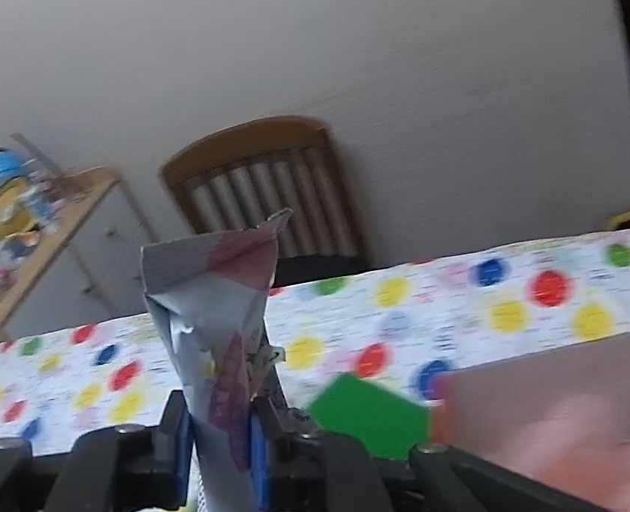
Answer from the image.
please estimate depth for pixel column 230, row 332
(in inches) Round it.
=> 5 in.
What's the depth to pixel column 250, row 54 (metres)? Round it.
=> 1.14 m, roughly.
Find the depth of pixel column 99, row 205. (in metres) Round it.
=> Depth: 1.21 m.
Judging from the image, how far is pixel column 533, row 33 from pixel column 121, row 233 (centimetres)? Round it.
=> Around 105 cm, point to point.
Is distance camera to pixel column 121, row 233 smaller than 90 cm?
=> no
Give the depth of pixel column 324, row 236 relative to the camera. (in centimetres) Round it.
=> Looks like 129 cm.
